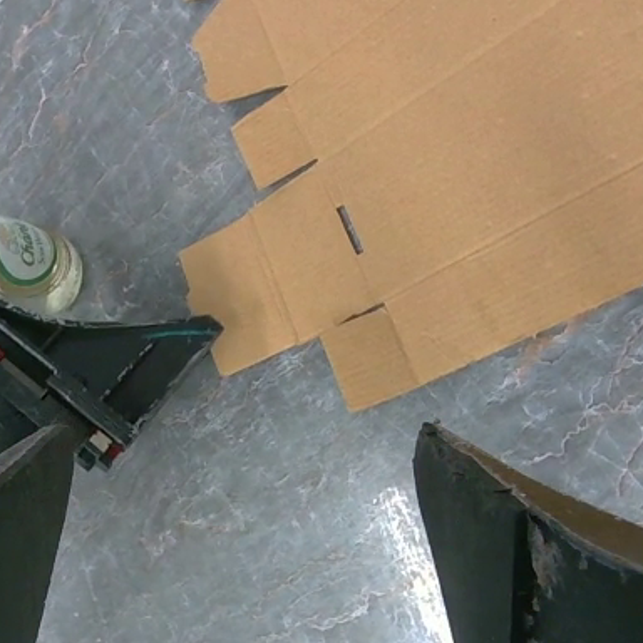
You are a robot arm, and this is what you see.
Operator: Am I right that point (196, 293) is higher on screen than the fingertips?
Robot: yes
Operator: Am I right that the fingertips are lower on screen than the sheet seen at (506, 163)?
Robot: yes
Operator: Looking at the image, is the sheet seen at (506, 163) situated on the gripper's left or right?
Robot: right
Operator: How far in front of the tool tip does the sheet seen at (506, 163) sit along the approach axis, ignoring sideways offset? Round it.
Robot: about 19 centimetres
